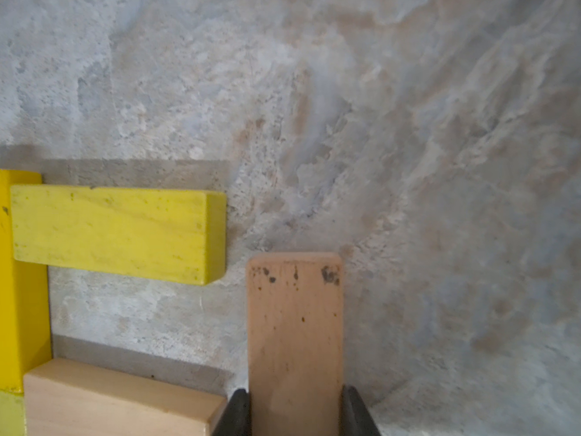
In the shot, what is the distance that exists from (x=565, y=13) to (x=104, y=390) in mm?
190

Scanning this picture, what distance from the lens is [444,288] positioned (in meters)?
0.090

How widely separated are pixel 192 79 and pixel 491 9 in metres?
0.095

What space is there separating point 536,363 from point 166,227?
12.1 centimetres

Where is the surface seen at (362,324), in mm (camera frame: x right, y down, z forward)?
(24, 34, 98)

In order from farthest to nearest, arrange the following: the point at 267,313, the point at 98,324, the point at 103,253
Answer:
the point at 98,324
the point at 103,253
the point at 267,313

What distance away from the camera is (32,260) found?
11.9 centimetres

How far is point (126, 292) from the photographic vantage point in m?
0.125

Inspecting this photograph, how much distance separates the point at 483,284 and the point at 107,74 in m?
0.153

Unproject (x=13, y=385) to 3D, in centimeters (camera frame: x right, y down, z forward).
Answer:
(-12.4, 7.0, 12.8)

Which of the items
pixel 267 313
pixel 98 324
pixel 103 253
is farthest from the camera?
pixel 98 324

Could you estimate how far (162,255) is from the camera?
10.1 cm

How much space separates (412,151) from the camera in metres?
0.091

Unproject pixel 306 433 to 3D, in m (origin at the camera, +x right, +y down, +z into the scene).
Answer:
(0.005, 0.058, 0.082)

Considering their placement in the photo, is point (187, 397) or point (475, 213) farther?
point (187, 397)

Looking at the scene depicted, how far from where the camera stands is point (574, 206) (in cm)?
8.1

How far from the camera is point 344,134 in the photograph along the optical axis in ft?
0.316

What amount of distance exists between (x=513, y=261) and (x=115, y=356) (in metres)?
0.156

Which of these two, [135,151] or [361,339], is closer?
[361,339]

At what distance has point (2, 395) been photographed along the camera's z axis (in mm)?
131

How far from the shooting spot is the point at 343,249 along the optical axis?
0.322 feet

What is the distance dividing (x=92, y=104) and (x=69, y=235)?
5.1cm
